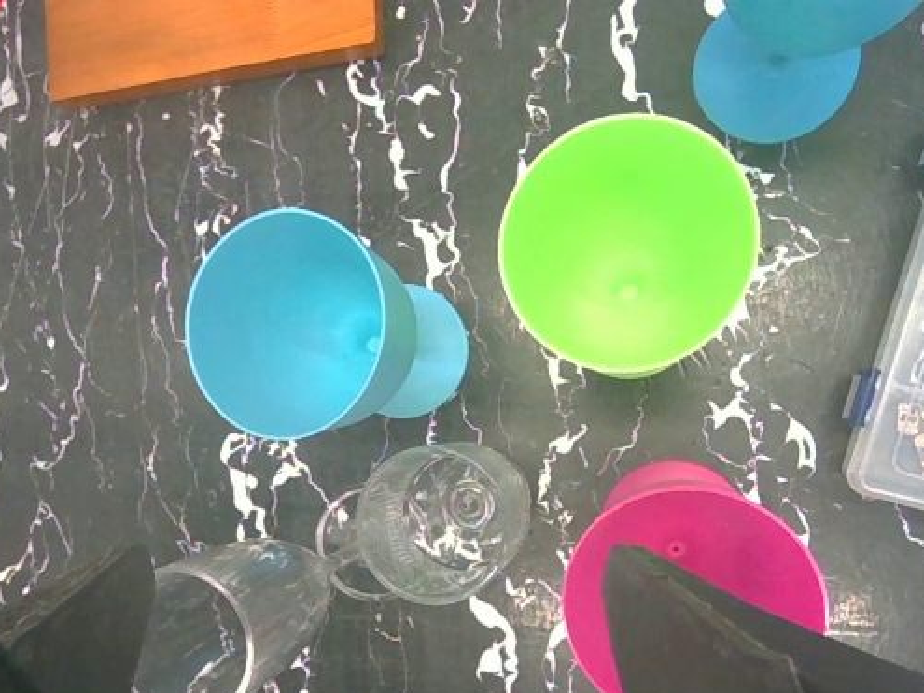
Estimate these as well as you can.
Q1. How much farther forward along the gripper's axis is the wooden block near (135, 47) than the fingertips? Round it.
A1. About 41 centimeters.

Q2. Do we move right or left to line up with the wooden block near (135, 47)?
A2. Left.

